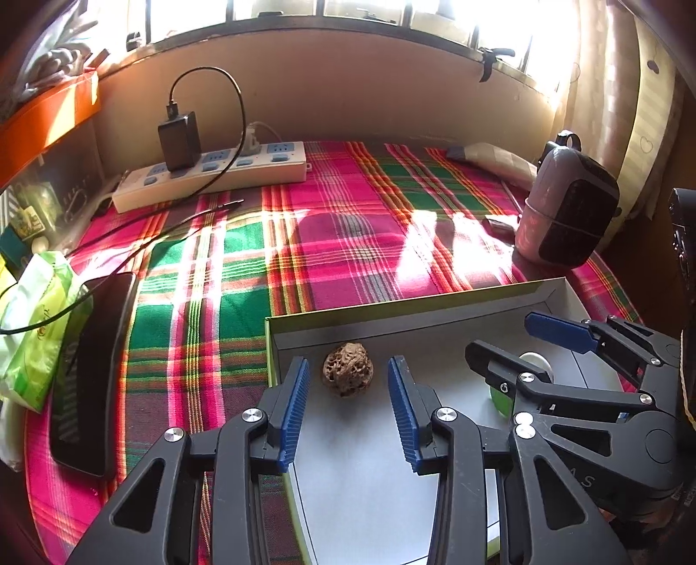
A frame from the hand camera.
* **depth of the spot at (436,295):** 149 millimetres
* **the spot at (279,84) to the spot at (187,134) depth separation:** 88 millimetres
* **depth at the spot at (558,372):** 160 millimetres
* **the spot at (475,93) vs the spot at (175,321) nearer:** the spot at (175,321)
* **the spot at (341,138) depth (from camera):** 400 millimetres
